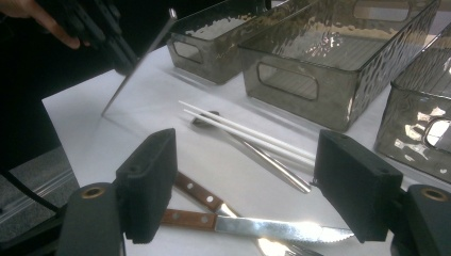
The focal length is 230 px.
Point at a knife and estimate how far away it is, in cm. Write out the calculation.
Location: (294, 232)
Endpoints: (256, 237), (257, 219)
Span in the image = √((257 - 256)² + (237 - 219)²) = 18 px
Physical span ≈ 1.4 cm
Depth = focal length × physical span / span in the image = 230 × 1.4 / 18 = 17.9 cm
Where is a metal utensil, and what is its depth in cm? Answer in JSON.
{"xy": [299, 184], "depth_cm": 21.8}
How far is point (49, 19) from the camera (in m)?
0.230
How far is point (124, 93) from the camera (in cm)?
42.4
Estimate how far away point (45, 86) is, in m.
1.131
